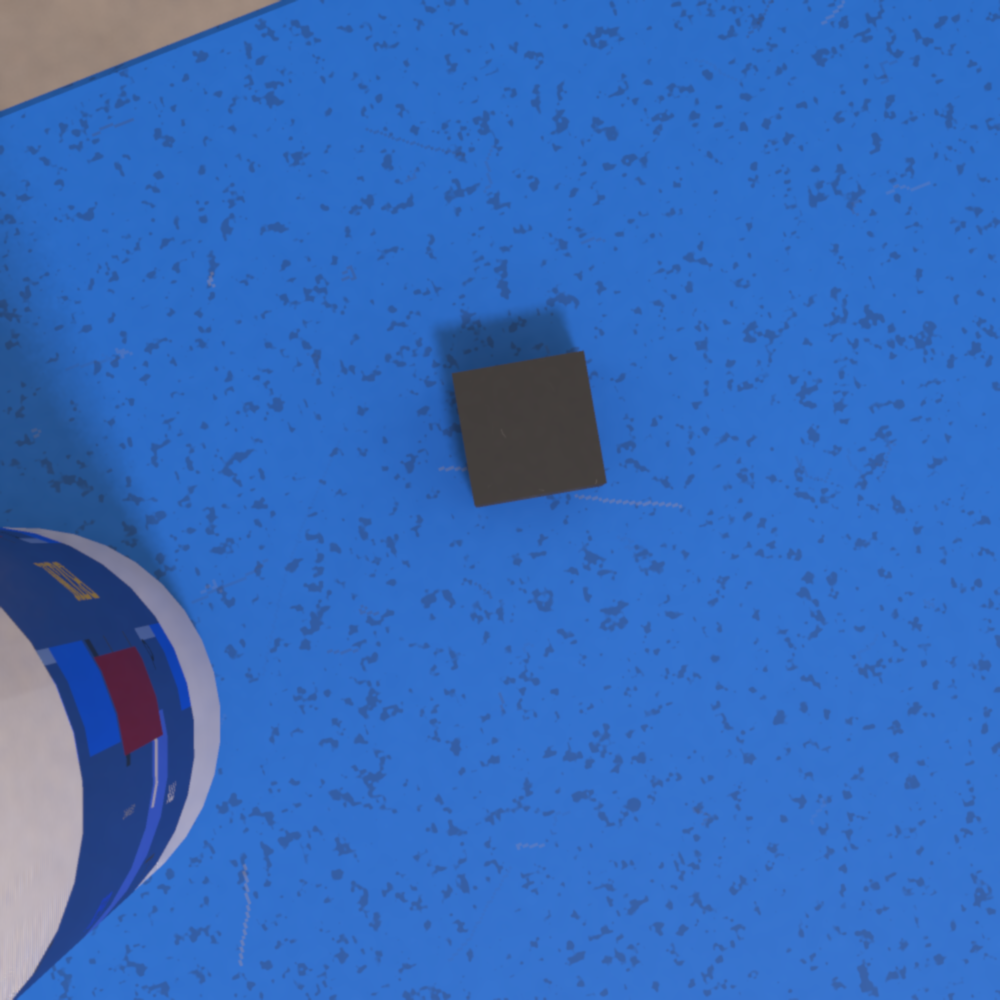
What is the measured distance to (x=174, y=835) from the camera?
0.451 m

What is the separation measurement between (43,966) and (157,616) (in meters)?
0.119

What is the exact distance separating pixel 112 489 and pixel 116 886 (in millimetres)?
125

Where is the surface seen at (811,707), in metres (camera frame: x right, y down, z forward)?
(0.069, 0.046, 0.485)

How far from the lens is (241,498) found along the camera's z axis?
486mm

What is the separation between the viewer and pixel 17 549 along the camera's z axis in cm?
39.4

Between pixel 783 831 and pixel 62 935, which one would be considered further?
pixel 783 831

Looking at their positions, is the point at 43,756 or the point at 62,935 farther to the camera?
the point at 62,935

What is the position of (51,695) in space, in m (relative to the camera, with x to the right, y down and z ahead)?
(-0.067, 0.029, 0.326)

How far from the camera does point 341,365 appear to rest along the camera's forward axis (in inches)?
19.17

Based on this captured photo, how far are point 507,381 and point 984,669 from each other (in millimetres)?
126

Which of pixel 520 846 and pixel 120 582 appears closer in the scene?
pixel 120 582

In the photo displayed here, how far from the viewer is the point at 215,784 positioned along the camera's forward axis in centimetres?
48.5

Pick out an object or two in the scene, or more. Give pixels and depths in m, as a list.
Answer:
- cube (529,429): 0.458 m

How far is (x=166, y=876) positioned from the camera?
0.485m

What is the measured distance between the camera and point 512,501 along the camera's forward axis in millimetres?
484

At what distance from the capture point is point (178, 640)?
45.7 cm
